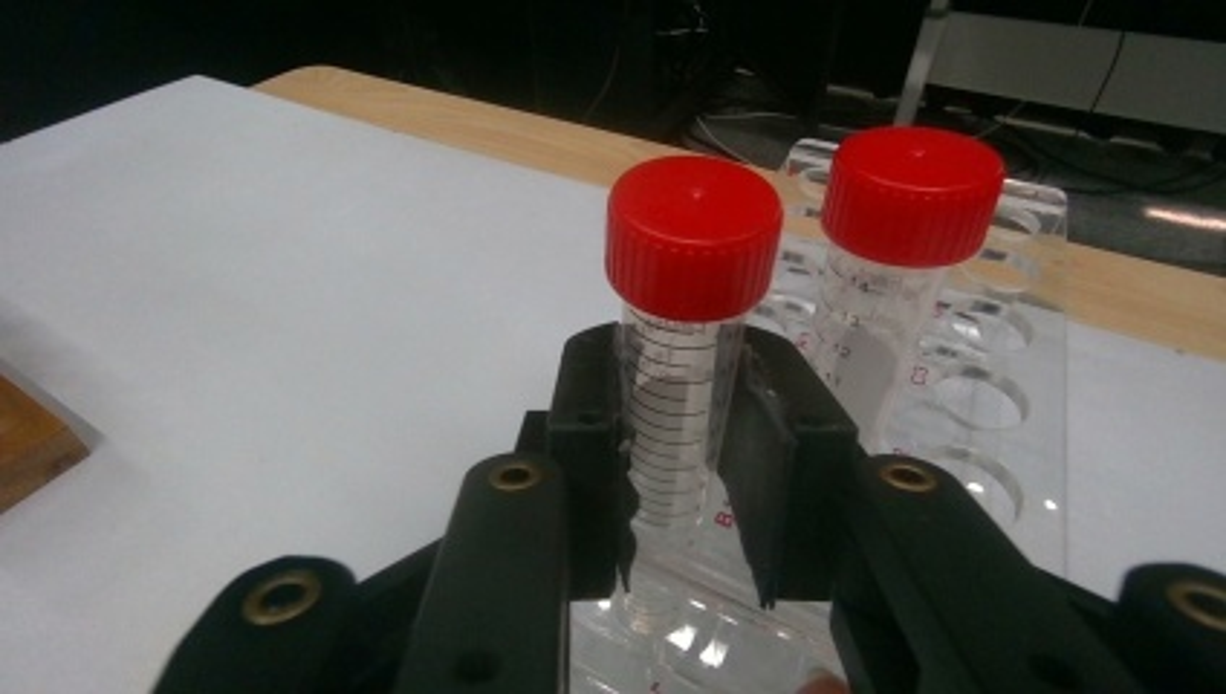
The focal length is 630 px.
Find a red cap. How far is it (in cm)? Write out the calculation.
Location: (695, 209)
Edge pixels: (609, 234), (777, 243)
Span in the image = sqrt((777 - 609)**2 + (243 - 234)**2) = 168 px
Actual span ~ 1.6 cm
Depth = focal length * actual span / span in the image = 630 * 1.6 / 168 = 6.0 cm
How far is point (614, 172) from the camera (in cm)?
37.8
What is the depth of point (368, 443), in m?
0.208
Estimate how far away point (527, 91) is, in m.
1.466
